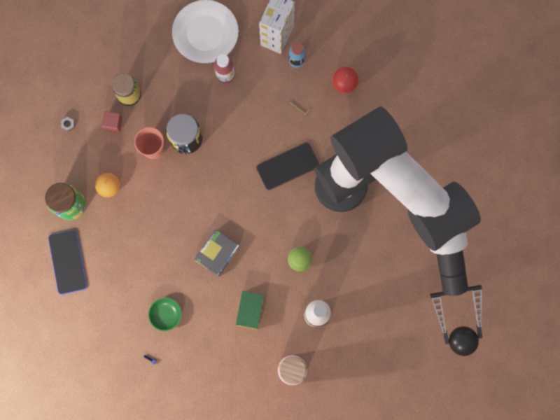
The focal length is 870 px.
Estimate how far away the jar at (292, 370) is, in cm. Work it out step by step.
Actual size ~ 6.8 cm
Edge pixels: (292, 355), (292, 384)
Apparent size = 384 - 355 = 29 px
Distance = focal length * actual size / apparent size = 870 * 6.8 / 29 = 204.0 cm
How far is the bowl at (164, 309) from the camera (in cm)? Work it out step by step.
Actual size ~ 8.3 cm
Edge pixels: (164, 297), (164, 330)
Apparent size = 330 - 297 = 33 px
Distance = focal length * actual size / apparent size = 870 * 8.3 / 33 = 218.8 cm
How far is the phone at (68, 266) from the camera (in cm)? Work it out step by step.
Actual size ~ 15.9 cm
Edge pixels: (62, 232), (73, 292)
Apparent size = sqrt((73 - 62)**2 + (292 - 232)**2) = 61 px
Distance = focal length * actual size / apparent size = 870 * 15.9 / 61 = 226.8 cm
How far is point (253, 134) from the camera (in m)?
2.303
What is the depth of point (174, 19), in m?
2.337
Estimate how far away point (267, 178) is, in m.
2.275
